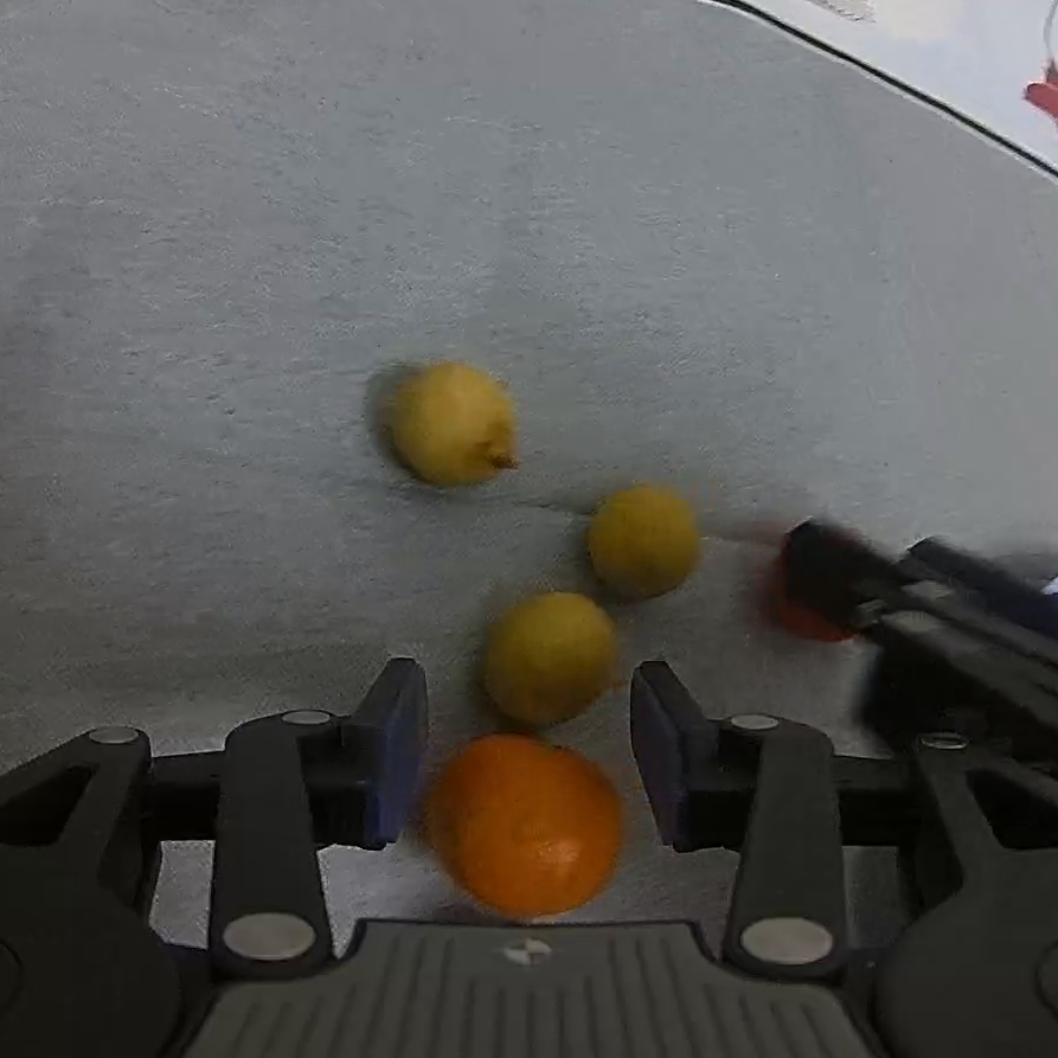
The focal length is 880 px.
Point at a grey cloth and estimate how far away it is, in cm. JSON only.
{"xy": [39, 202], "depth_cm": 17.5}
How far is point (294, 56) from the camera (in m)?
0.212
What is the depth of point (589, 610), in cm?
18.3
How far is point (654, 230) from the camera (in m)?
0.244
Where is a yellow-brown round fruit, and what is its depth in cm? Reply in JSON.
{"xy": [553, 646], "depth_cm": 17.5}
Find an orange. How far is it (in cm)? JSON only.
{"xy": [520, 816], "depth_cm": 15.0}
